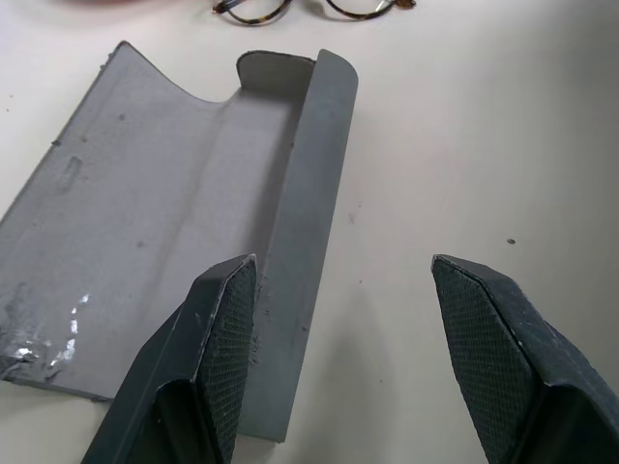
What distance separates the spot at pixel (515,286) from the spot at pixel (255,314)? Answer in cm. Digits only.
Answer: 6
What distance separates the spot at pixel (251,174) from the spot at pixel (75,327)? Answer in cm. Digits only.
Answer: 9
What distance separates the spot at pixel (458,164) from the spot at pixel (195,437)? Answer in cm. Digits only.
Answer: 14
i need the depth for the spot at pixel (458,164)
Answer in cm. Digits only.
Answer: 16
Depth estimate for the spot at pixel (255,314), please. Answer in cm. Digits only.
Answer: 10
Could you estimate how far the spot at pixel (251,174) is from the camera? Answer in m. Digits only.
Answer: 0.17
